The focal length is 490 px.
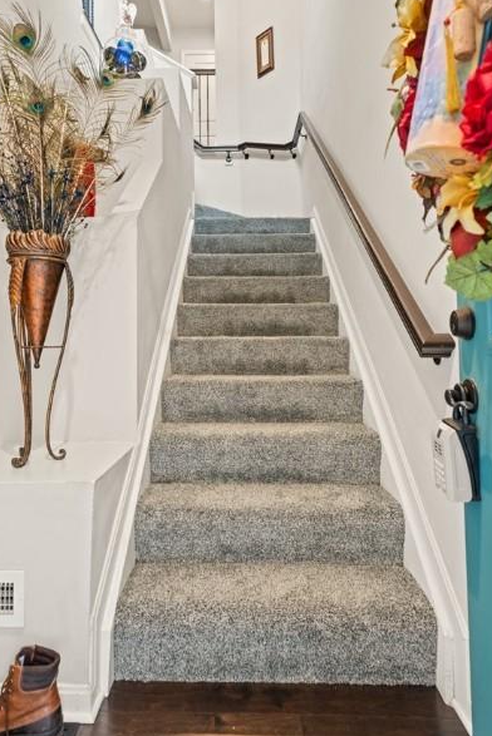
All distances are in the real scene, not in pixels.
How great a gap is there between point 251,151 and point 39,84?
357cm

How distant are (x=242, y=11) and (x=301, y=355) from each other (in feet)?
14.6

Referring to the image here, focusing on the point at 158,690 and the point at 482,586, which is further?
the point at 158,690

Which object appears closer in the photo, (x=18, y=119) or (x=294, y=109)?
(x=18, y=119)

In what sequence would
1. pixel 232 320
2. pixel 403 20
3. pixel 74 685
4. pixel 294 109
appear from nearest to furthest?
pixel 403 20, pixel 74 685, pixel 232 320, pixel 294 109

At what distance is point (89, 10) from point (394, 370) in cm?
324

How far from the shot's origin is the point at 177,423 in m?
2.17

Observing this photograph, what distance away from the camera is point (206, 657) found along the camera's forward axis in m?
1.39

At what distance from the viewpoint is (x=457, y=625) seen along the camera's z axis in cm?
132

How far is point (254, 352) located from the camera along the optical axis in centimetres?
247

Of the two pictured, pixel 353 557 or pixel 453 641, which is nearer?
pixel 453 641

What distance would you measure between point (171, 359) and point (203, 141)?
4612 millimetres

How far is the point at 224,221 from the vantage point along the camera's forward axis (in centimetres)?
374

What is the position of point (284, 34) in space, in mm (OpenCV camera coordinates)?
(363, -3167, 4679)

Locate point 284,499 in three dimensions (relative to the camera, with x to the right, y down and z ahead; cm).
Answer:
(13, 46, 172)

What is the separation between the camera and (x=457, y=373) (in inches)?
51.7

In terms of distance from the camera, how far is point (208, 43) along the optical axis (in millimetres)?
6838

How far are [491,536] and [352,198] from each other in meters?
1.77

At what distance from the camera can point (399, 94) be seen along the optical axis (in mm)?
766

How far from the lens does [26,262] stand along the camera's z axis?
144cm

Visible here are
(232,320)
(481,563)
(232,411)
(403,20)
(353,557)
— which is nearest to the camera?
(403,20)

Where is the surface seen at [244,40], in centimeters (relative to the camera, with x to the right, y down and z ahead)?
(-2, -338, 508)

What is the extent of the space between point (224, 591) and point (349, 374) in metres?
1.29
